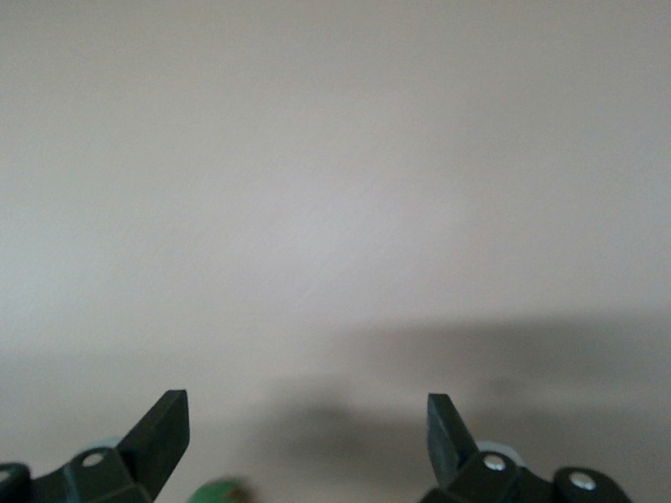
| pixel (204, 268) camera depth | 24.3 centimetres |
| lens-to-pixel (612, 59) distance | 20.2 centimetres |
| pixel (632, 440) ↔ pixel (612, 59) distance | 18.6 centimetres |
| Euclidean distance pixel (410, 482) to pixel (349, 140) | 18.8 centimetres |
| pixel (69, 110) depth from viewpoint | 27.0 centimetres |
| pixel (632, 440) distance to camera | 18.8 centimetres |
